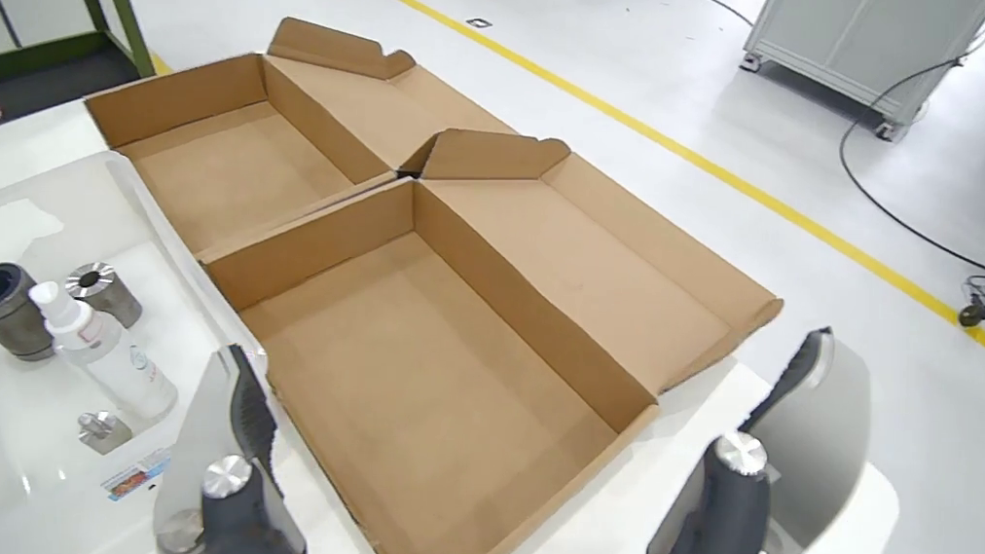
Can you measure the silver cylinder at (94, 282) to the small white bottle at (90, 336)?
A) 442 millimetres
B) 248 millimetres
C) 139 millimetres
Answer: C
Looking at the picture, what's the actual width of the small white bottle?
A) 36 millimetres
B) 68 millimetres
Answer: A
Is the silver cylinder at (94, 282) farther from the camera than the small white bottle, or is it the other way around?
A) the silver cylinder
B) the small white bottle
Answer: A
